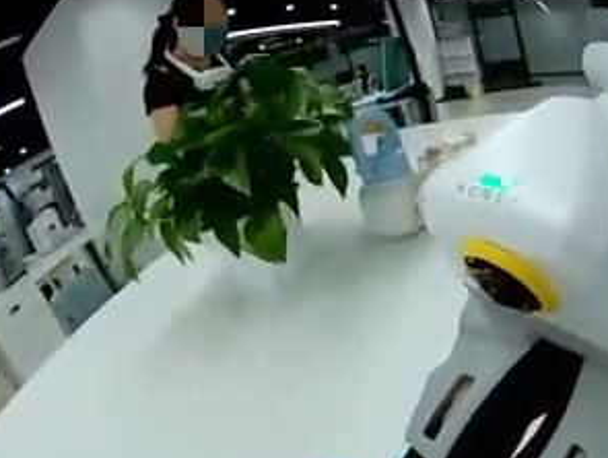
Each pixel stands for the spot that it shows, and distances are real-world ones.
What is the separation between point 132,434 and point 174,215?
0.941ft

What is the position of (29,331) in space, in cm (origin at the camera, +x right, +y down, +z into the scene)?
(-156.9, 44.4, 205.9)

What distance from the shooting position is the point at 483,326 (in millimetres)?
144

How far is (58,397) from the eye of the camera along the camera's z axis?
2.120ft

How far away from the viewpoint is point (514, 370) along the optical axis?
0.127 m

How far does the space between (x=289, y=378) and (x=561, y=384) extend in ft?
1.219

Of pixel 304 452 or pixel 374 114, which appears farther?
pixel 374 114

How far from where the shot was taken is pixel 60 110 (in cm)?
276.8

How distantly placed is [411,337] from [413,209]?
0.274 meters

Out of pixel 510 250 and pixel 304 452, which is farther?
pixel 304 452

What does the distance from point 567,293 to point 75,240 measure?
298.3 centimetres

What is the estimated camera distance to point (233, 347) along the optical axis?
0.561m

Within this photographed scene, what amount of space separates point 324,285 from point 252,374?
0.187 m

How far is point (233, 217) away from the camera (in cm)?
57.7

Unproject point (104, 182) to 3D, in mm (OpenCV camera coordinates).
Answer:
(-1436, -399, 2900)

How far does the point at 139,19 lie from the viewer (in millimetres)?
2668

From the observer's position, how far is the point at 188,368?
0.556 metres

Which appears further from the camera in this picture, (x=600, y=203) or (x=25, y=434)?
(x=25, y=434)

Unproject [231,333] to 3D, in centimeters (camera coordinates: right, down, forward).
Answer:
(-10.5, 14.3, 60.0)

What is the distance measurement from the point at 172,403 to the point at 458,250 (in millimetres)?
489

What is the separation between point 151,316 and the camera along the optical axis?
782mm

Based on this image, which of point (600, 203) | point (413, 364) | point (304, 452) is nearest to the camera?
point (600, 203)

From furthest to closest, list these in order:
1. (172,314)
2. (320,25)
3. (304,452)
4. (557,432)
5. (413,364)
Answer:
(320,25) > (172,314) > (413,364) > (304,452) > (557,432)
